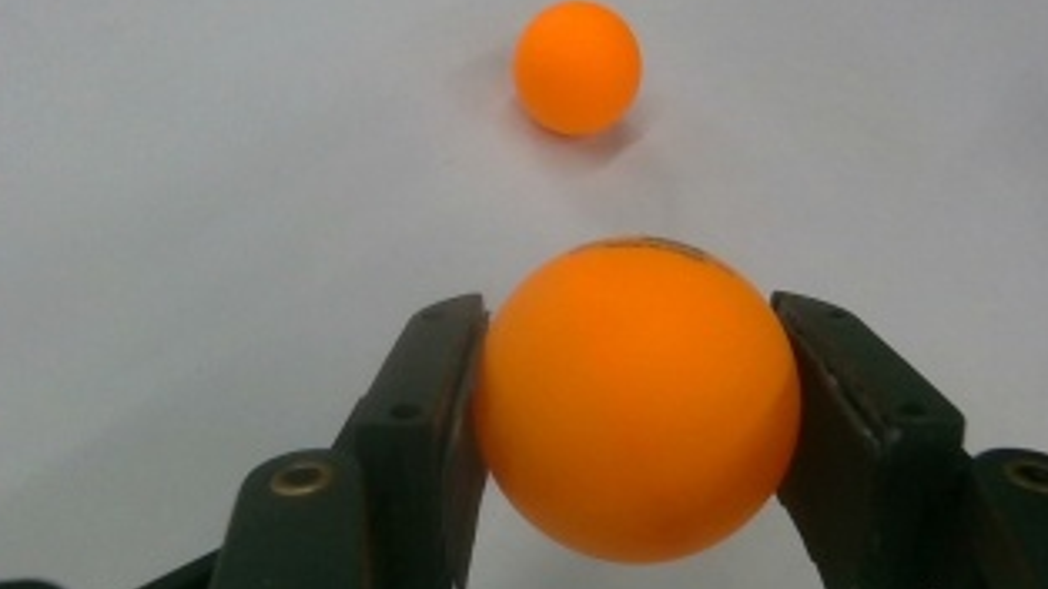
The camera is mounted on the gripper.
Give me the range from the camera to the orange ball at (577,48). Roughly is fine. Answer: 8 inches
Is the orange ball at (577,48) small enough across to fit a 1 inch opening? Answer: no
